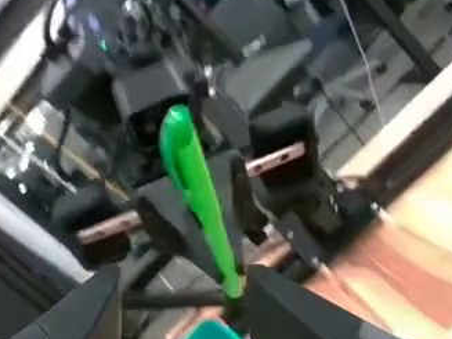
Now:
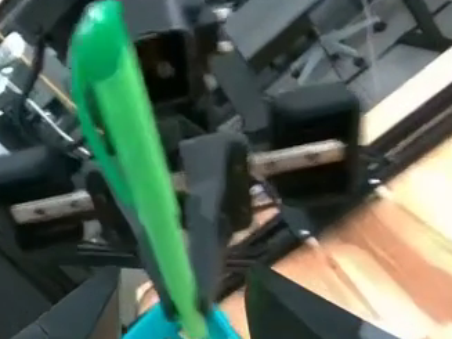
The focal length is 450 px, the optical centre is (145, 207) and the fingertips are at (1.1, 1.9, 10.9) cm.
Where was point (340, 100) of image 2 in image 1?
[299, 115]
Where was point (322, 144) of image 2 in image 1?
[290, 147]
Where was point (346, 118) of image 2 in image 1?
[304, 126]
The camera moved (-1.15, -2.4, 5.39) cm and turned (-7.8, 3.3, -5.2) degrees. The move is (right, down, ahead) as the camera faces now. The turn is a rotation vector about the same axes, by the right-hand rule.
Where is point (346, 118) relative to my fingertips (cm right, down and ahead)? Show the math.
In image 1: (304, 126)
Lens distortion: small
Without the rotation = (304, 126) rotated by (7.8, -3.3, 5.2) degrees = (289, 77)
Disparity in x = 289 - 346 = -57 px
Pixels from centre = 289 - 145 = 144 px
Depth = (focal length × move right - pixels from centre × move ahead) / disparity = (450 × (-1.15) - 144 × 5.39) / (-57) = (-517.5 - 776.16) / (-57) = -1293.66 / (-57) = 22.7 cm
Right of the camera = (x - centre x) × depth / focal length = (346 - 145) × 22.7 / 450 = 10.1 cm
Down from the camera = (y - centre y) × depth / focal length = (118 - 207) × 22.7 / 450 = -4.5 cm
Offset = (right, down, depth) - fingertips = (10.1, -4.5, 22.7) - (1.1, 1.9, 10.9) = (9.0, -6.4, 11.8) cm
Between the fingers? no
